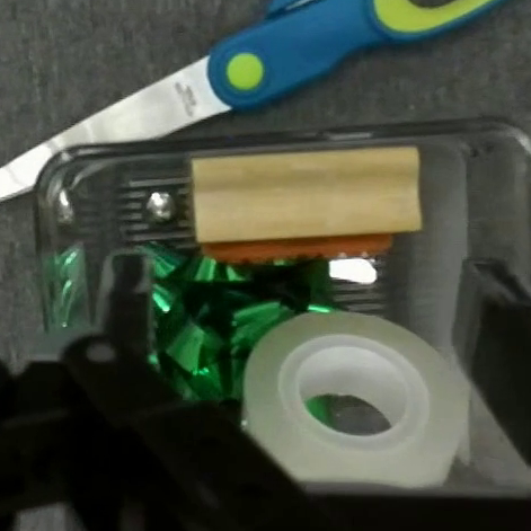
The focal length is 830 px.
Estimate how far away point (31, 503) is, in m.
0.118
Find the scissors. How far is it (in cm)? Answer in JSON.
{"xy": [300, 47], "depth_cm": 22.3}
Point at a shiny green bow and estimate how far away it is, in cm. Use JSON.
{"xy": [191, 344], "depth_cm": 22.3}
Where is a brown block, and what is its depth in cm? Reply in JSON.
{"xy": [304, 194], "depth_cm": 18.5}
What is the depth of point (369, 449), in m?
0.190
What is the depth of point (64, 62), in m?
0.235
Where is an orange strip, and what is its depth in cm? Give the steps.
Location: (294, 249)
Edge pixels: (208, 254), (389, 244)
Apparent size = √((389 − 208)² + (254 − 244)²) = 181 px
True size ≈ 4.3 cm
Depth = focal length × true size / apparent size = 830 × 4.3 / 181 = 19.7 cm
